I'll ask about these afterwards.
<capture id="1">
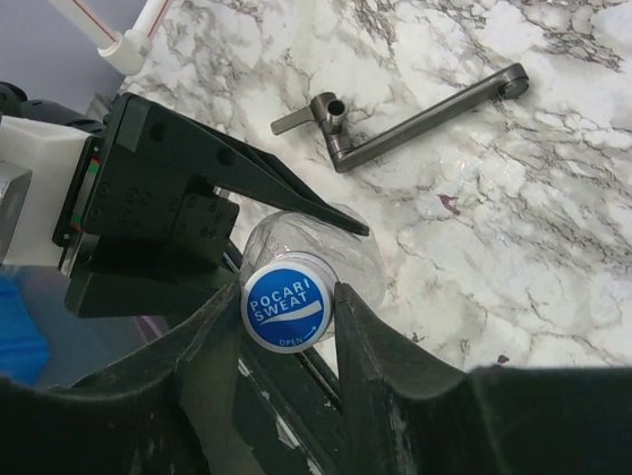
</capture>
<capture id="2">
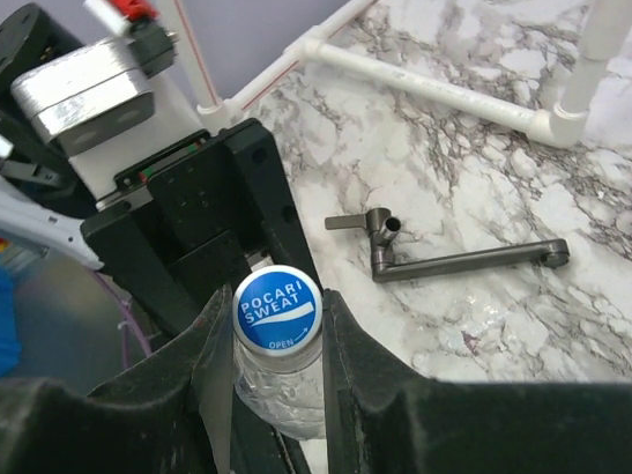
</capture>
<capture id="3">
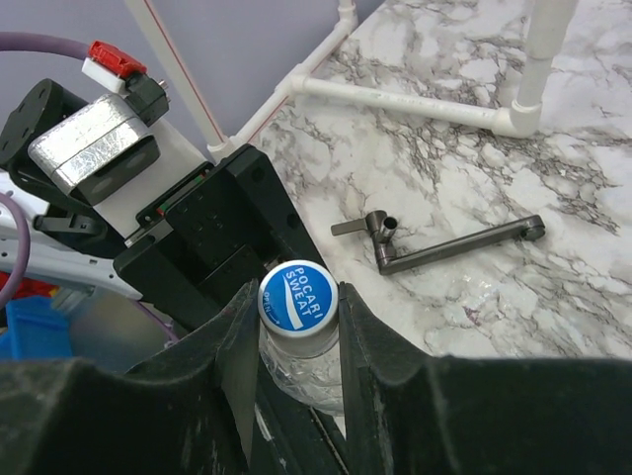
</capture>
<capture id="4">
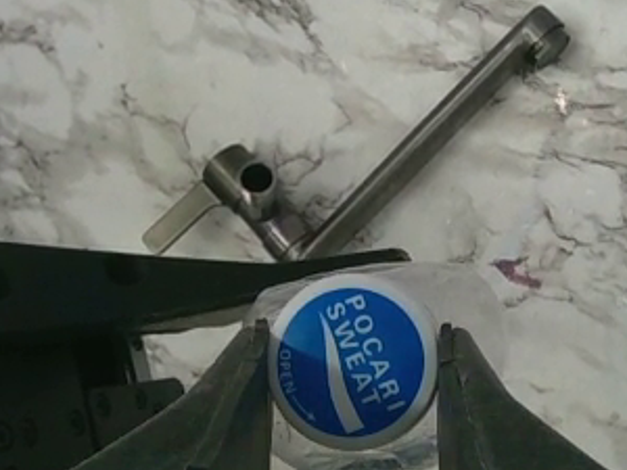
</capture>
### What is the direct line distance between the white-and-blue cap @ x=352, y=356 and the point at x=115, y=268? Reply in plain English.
Roughly 3.2 inches in a straight line.

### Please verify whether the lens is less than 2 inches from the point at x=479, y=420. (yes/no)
no

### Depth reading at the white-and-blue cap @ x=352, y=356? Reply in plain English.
Approximately 5.5 inches.

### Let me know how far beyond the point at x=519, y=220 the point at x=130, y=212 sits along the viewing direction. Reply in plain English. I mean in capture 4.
4.4 inches behind.

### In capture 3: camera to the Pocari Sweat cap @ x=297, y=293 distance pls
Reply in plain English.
I'd estimate 5.4 inches.

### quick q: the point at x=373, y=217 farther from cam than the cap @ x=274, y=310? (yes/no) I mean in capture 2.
yes

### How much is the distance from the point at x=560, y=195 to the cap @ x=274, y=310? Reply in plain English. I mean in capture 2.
Looks like 17.3 inches.

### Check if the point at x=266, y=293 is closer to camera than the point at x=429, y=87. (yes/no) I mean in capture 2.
yes

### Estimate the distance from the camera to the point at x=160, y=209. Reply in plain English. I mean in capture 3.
About 7.8 inches from the camera.

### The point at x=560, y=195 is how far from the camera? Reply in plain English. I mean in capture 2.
Estimated at 18.8 inches.

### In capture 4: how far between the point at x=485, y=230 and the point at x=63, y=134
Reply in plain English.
Around 11.4 inches.

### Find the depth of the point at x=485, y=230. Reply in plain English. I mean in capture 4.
It's roughly 16.7 inches from the lens.

